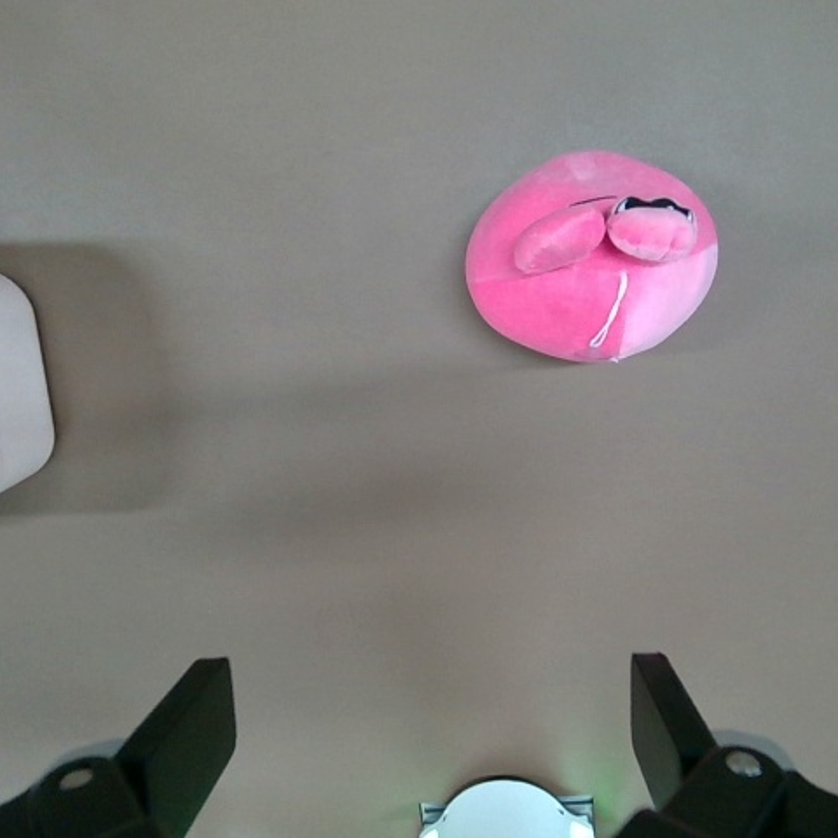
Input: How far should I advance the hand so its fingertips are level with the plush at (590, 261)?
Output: The plush at (590, 261) is 29.6 cm ahead.
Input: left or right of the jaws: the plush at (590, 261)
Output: For the plush at (590, 261), it's right.
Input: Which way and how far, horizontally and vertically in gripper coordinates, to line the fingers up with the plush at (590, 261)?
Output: Go 8.8 cm right and 13.2 cm up.
